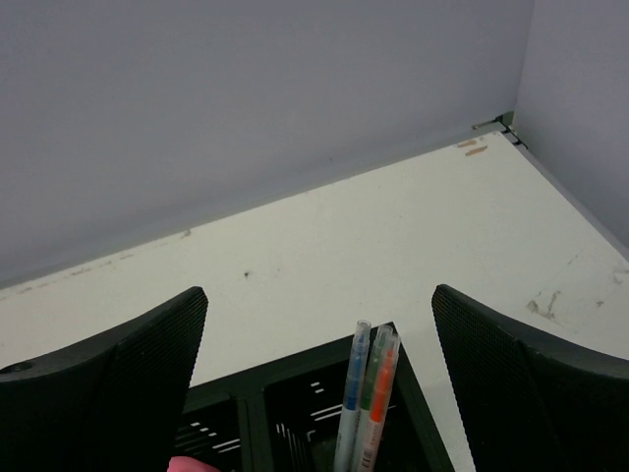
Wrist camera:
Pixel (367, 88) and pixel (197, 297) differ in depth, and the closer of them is pixel (197, 297).
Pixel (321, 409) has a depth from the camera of 262 mm.
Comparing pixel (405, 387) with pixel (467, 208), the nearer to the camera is pixel (405, 387).
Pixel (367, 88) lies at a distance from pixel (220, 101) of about 180 mm.
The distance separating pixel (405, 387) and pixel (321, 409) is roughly 81 mm.
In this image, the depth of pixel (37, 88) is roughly 397 mm.
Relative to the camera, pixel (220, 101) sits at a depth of 451 mm.
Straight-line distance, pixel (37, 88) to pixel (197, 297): 400 mm.
